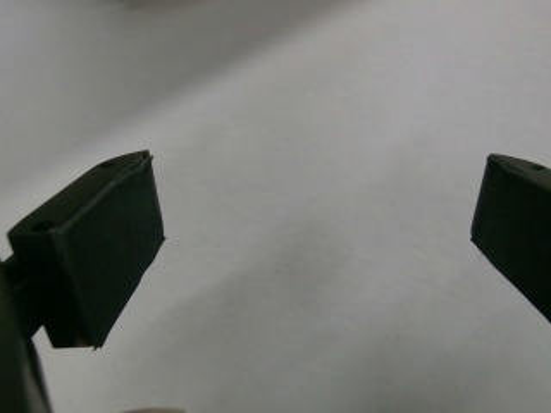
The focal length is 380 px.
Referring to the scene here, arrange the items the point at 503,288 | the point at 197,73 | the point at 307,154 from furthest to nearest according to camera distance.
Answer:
the point at 197,73, the point at 307,154, the point at 503,288

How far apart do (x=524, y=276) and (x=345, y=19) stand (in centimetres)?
14.7

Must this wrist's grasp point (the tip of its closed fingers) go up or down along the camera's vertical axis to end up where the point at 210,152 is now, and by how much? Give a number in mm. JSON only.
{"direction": "up", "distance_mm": 19}

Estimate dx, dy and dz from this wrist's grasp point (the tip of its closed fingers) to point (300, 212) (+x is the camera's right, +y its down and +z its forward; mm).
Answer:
(-1, 7, 43)

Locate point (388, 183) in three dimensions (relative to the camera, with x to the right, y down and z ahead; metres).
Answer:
(0.046, -0.009, 0.149)

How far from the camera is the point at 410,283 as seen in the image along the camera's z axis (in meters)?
0.135

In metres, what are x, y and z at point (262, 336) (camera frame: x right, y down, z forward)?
(-0.005, 0.047, 0.136)

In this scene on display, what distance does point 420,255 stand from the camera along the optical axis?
0.137 meters

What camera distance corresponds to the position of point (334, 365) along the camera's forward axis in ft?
0.424

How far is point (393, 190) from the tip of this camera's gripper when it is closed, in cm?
5.4

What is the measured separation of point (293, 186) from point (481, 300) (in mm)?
82

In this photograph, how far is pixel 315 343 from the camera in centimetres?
13.2

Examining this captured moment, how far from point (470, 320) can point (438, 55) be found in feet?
0.379

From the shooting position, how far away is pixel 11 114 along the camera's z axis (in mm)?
189

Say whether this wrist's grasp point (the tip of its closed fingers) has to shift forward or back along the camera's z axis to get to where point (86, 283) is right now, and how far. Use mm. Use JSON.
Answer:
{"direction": "back", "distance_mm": 36}

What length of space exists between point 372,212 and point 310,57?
0.266 feet

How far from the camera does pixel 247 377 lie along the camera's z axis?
13.2 cm

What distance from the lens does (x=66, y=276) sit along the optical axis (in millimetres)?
67

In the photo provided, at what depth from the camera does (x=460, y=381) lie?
121 millimetres

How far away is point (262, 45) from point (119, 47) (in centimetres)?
7.4

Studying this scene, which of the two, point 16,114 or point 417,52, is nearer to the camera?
point 417,52

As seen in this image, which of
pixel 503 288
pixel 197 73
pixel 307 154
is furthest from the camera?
pixel 197 73

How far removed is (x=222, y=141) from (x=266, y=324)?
80 mm

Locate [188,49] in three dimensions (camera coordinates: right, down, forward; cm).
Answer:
(-4.3, -7.8, 18.7)

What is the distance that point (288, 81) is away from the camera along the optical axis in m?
0.172
